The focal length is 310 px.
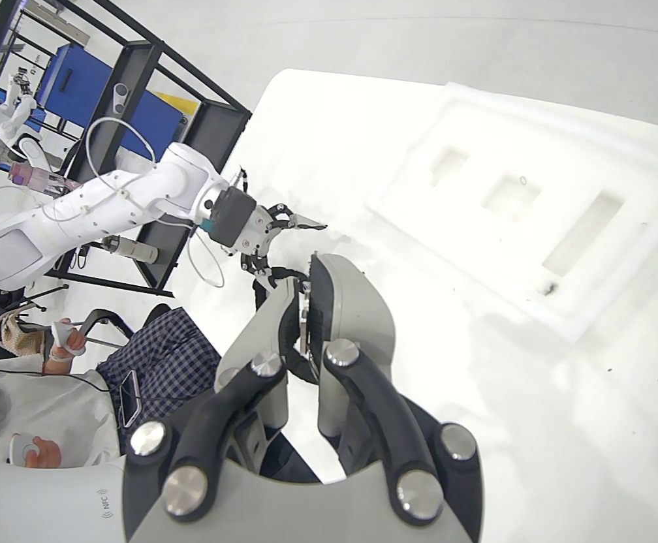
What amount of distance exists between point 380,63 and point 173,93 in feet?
5.634

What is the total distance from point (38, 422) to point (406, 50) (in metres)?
1.740

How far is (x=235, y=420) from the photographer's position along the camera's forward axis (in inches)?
2.85

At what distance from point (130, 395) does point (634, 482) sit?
3.399ft

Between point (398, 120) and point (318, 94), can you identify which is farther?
point (318, 94)

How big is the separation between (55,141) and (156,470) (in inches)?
174.55

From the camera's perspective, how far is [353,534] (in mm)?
54

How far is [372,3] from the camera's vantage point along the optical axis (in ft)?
4.739

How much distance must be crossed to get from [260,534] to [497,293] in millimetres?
366

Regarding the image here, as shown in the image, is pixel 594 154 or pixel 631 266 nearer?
pixel 631 266

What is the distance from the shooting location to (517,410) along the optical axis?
34.8 cm

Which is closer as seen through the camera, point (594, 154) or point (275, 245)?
point (594, 154)

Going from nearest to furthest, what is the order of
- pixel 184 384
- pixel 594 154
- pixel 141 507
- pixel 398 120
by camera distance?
pixel 141 507 → pixel 594 154 → pixel 398 120 → pixel 184 384

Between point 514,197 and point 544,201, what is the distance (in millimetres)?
31

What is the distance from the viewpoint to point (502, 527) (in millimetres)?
327

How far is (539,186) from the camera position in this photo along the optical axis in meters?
0.360

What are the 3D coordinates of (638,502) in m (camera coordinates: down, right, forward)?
(0.221, 0.299, 0.273)

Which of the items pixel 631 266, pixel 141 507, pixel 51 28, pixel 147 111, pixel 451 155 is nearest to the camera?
pixel 141 507

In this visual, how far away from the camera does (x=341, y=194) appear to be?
0.548m

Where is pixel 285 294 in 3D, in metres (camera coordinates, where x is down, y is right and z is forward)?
(0.009, -0.017, 0.118)

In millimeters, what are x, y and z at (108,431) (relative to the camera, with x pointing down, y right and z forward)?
(423, -584, 771)

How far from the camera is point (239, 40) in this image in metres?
2.036

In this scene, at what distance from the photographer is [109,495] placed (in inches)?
14.35
